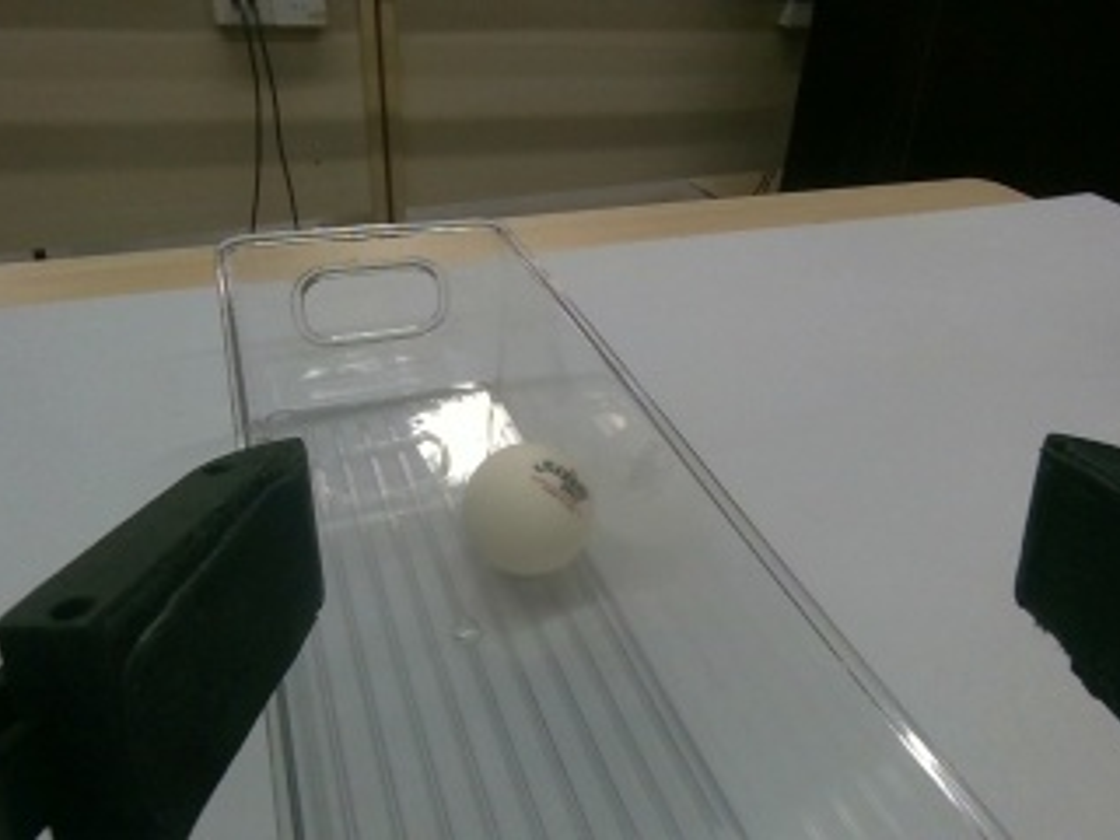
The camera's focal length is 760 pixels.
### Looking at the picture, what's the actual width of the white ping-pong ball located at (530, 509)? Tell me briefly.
Maybe 1.5 inches.

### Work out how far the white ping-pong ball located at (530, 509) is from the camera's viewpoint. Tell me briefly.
8.6 inches or so.

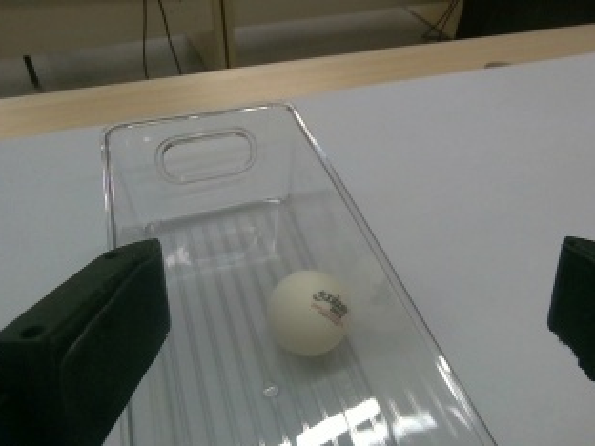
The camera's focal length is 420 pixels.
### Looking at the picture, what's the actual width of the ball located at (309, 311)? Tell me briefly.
Maybe 1.5 inches.

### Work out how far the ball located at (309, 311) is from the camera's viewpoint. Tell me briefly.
7.3 inches or so.

